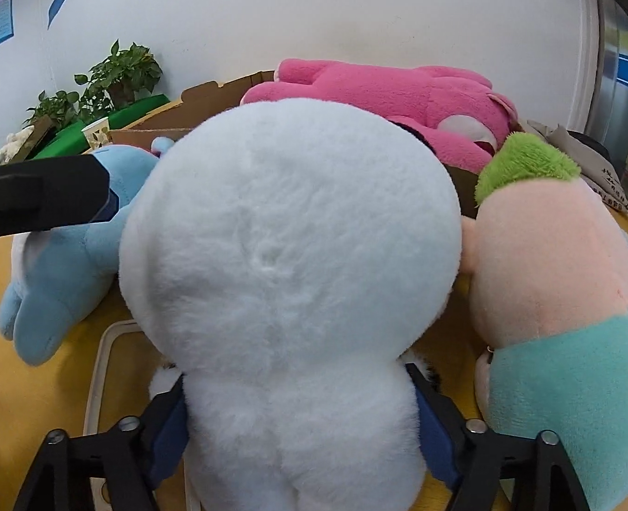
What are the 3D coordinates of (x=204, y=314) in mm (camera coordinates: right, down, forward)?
(-31, 16, 76)

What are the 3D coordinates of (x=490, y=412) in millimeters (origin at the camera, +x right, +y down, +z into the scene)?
(80, 66, 93)

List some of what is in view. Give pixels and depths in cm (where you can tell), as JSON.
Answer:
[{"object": "pink-and-teal plush", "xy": [574, 321]}, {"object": "paper cup", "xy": [96, 134], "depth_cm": 44.1}, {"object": "white panda plush", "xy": [291, 266], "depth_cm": 7.4}]

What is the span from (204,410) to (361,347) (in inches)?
2.13

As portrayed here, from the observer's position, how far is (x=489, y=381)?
0.330 feet

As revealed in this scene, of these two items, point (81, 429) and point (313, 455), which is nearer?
point (313, 455)

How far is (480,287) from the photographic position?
11.5 cm

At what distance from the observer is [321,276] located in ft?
0.245

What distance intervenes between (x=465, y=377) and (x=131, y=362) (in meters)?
0.201

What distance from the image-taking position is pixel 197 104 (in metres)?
0.352

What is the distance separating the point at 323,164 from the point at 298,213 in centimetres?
1.6

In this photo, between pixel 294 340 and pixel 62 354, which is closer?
pixel 294 340

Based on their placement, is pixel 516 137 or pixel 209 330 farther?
pixel 516 137

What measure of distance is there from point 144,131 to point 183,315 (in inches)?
8.83

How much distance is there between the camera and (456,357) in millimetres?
144

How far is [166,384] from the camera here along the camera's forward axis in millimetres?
81

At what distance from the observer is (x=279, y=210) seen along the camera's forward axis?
0.243 ft

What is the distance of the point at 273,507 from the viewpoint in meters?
0.070
